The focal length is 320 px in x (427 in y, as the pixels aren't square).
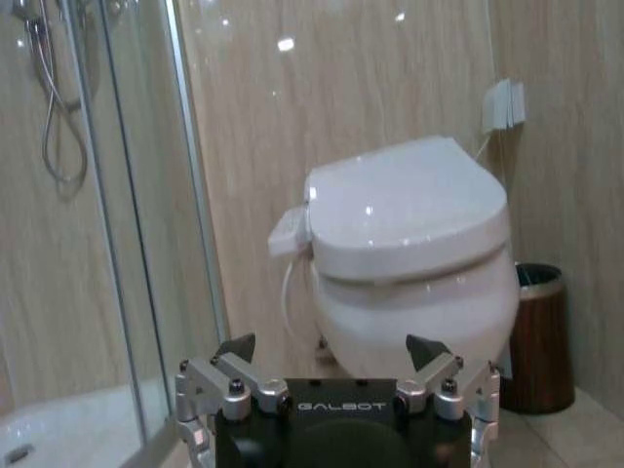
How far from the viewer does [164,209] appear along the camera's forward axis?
1.121 meters

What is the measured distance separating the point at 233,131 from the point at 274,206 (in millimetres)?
246

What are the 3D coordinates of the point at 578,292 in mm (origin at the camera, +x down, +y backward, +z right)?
(107, -800, 670)

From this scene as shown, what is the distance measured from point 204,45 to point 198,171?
1.094 feet

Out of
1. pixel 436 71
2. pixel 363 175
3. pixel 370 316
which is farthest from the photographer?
pixel 436 71

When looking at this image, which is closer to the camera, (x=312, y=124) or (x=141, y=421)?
(x=141, y=421)

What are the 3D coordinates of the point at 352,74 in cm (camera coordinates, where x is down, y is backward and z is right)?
(-42.0, -109.1, 12.6)

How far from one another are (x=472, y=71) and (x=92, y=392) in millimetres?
1611

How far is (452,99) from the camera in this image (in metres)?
1.076

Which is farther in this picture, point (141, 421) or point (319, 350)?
point (319, 350)

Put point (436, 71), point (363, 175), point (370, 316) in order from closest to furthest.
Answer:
point (370, 316) < point (363, 175) < point (436, 71)

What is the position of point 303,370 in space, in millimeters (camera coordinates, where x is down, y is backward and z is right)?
(354, -1108, -43)

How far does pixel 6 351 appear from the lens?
1.155m

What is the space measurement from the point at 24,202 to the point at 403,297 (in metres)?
1.385

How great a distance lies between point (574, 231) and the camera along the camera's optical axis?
0.791 meters

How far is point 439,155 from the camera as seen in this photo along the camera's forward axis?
0.707 m

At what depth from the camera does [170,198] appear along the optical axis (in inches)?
44.00

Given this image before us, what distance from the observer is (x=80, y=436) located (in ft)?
3.318

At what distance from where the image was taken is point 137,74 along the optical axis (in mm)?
1114

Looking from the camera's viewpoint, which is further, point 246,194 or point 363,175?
point 246,194

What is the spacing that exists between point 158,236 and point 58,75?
56.3 centimetres

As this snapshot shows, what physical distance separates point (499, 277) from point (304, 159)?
76.8cm

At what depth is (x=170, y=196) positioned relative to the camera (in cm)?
111.8
